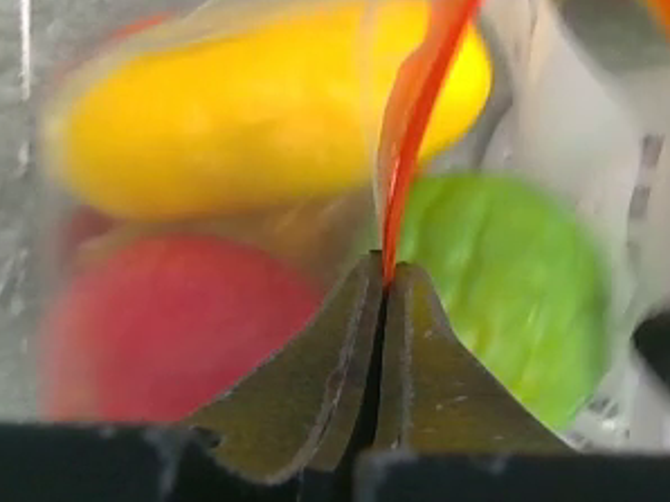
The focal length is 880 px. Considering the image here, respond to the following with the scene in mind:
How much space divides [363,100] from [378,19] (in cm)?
2.2

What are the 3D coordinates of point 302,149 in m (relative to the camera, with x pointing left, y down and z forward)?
(0.008, -0.025, 0.215)

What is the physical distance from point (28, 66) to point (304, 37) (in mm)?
160

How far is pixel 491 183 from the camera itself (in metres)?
0.226

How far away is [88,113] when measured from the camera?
0.753ft

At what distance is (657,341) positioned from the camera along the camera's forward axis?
180mm

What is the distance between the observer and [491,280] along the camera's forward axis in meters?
0.217

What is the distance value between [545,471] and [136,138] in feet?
0.657

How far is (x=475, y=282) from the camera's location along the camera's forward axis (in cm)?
21.7

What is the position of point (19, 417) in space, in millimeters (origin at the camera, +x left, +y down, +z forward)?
(118, 62, 352)

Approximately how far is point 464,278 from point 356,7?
0.073 m

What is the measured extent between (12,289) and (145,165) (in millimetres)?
146

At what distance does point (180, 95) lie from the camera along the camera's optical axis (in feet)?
0.711

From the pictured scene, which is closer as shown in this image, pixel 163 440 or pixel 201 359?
pixel 163 440

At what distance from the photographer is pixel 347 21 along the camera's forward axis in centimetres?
21.8

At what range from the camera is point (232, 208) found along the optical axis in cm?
22.4

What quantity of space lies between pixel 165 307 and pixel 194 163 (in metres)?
0.035

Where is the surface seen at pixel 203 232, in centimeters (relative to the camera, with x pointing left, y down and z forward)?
(3.3, -0.5, 22.7)

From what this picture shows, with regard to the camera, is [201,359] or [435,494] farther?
[201,359]

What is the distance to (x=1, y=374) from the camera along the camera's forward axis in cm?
34.7
